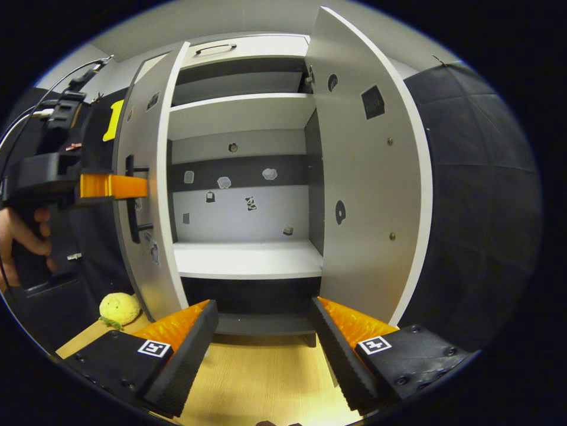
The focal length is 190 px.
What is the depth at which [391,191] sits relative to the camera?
157mm

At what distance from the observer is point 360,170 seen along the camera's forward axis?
0.217 meters

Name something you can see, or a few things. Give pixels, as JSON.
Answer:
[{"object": "black pistol-grip housing", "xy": [37, 180]}]

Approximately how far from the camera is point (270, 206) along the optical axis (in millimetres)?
640

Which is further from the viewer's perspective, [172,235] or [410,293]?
[172,235]

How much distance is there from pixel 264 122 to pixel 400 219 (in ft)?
1.750

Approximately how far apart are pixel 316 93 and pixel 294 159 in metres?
0.311

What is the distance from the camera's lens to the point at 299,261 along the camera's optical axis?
1.492 ft

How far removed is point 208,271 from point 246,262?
4.02 inches

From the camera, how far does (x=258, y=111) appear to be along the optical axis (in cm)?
45.0

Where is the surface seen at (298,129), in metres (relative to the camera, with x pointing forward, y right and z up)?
(0.613, 0.061, 0.334)

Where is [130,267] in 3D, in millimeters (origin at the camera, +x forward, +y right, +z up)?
(323, -360, -147)

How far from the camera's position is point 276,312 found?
49.0 cm

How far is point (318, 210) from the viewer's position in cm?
52.4

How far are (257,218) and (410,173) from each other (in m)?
0.555

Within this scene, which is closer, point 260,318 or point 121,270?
point 260,318

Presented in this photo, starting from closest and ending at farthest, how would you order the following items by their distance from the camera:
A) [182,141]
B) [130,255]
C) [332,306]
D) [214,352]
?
[332,306] < [130,255] < [214,352] < [182,141]

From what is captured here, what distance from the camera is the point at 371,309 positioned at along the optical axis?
178 mm
